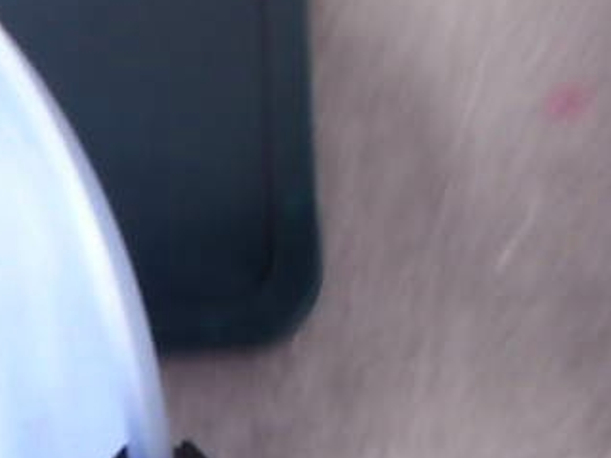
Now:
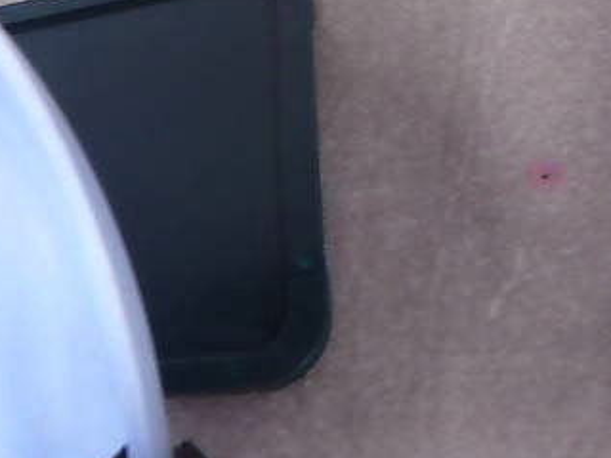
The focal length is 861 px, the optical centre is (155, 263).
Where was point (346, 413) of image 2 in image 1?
[336, 376]
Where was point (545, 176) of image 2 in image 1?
[565, 110]
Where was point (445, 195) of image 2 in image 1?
[452, 131]
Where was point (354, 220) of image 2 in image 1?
[348, 159]
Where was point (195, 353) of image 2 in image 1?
[169, 309]
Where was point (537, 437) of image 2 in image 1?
[549, 405]
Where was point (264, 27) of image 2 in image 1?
out of view
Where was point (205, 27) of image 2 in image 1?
out of view
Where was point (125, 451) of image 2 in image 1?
on the gripper
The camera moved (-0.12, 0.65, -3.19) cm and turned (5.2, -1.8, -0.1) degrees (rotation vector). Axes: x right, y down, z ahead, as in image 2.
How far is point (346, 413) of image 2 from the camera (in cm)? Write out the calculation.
Same point in image 1: (336, 376)
Lens distortion: small
With the camera's turn undone = (336, 376) rotated by (-5.2, 1.8, 0.1) degrees = (367, 458)
Disparity in y = 458 − 413 = 45 px
Pixels from centre = 458 − 263 = 195 px
Depth = (focal length × move down − pixels from centre × move ahead) ÷ disparity = (861 × 0.65 − 195 × (-3.19)) ÷ 45 = (559.65 − (-622.05)) ÷ 45 = 1181.7 ÷ 45 = 26.3 cm
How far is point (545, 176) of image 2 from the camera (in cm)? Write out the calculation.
Same point in image 1: (565, 110)
Lens distortion: small
With the camera's turn undone = (565, 110) rotated by (-5.2, 1.8, 0.1) degrees = (594, 189)
Disparity in x = 594 − 545 = 49 px
Pixels from centre = 594 − 155 = 439 px
Depth = (focal length × move right − pixels from centre × move ahead) ÷ disparity = (861 × (-0.12) − 439 × (-3.19)) ÷ 49 = (-103.32 − (-1400.41)) ÷ 49 = 1297.09 ÷ 49 = 26.5 cm
